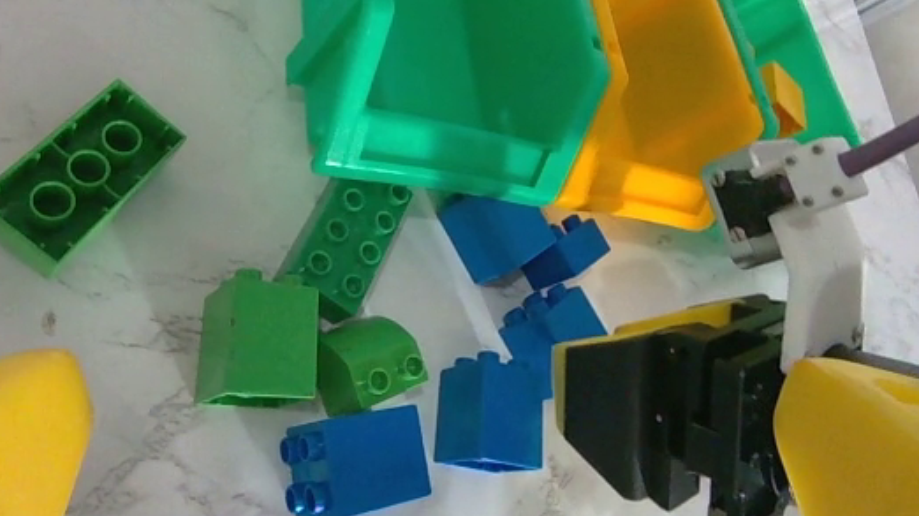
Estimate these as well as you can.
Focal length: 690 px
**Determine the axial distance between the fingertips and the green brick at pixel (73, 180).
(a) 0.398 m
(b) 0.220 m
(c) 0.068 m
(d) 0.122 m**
(d) 0.122 m

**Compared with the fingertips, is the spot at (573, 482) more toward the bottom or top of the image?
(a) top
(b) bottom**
(b) bottom

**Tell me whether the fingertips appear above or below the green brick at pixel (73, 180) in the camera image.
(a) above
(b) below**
(b) below

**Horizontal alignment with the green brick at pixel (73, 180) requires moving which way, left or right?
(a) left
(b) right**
(a) left

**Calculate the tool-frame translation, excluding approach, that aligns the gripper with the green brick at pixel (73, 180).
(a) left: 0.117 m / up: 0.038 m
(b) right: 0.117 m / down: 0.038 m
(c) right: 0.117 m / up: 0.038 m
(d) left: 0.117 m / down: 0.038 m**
(d) left: 0.117 m / down: 0.038 m

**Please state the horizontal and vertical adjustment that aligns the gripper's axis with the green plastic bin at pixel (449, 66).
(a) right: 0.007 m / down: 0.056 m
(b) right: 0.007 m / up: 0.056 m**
(a) right: 0.007 m / down: 0.056 m

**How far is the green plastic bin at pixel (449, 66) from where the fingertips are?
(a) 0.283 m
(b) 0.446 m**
(a) 0.283 m

